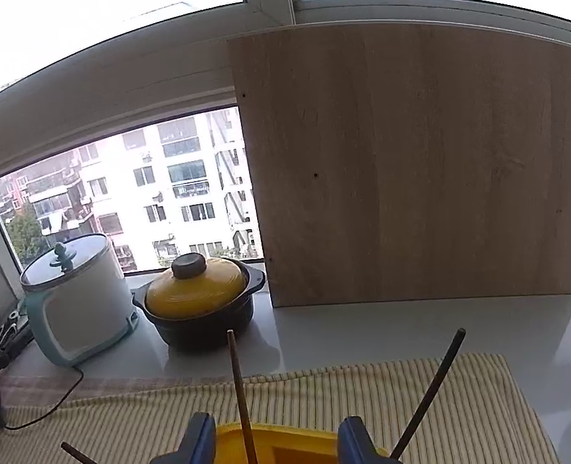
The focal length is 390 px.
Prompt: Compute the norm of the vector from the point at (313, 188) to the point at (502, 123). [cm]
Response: 28.8

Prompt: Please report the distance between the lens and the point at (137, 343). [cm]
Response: 56.2

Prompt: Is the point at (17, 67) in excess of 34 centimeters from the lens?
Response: Yep.

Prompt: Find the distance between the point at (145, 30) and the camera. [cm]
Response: 48.4

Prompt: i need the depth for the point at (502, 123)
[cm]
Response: 46.4

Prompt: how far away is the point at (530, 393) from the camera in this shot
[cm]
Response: 37.2

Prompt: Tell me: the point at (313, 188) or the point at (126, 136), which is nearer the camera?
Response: point at (313, 188)

